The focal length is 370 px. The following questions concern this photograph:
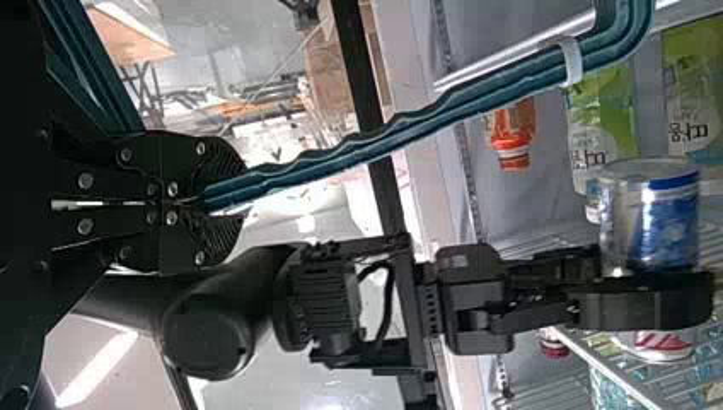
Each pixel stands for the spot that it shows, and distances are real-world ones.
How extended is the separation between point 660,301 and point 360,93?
450 mm

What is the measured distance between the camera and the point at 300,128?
2.134 ft

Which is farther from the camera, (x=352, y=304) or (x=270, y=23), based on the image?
(x=270, y=23)

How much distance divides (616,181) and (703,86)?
0.751ft

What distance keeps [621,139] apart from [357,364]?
0.313 metres

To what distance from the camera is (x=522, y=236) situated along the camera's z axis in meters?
0.630

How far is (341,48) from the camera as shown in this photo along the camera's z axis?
1.819 feet

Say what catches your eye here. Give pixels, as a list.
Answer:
- teal basket handle (358, 151)

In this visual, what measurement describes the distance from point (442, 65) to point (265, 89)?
0.299m

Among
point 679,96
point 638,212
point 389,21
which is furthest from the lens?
point 389,21

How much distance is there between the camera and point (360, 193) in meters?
0.654

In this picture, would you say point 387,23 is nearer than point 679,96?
No

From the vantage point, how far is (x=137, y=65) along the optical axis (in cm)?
62.1

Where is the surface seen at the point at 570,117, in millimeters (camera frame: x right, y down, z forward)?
(207, -86, 365)

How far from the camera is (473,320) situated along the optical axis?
0.245 metres

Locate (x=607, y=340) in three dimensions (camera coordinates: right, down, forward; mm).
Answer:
(262, 147, 390)

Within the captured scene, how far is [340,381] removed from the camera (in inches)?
29.38

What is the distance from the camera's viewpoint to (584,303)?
9.06 inches
